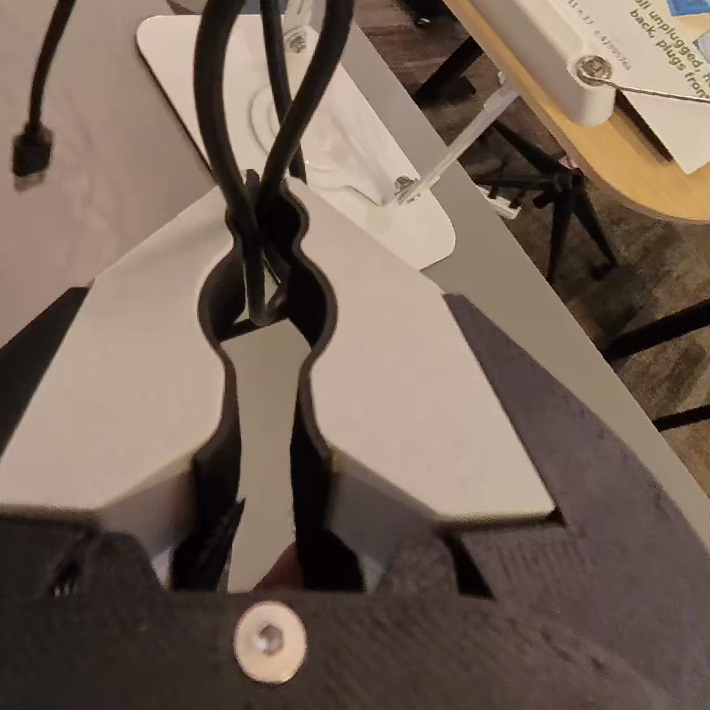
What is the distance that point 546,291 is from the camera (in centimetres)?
47.1

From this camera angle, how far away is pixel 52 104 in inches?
10.82

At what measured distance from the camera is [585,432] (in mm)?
82

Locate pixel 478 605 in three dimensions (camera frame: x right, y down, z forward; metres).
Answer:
(0.010, 0.021, 0.060)

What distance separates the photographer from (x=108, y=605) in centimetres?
5.5

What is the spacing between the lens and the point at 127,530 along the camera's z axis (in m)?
0.066

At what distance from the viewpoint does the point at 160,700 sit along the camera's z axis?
51mm

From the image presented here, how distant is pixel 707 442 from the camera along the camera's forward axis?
212.9 cm

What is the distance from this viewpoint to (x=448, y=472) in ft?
0.245

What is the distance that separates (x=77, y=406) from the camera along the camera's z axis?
0.240 ft
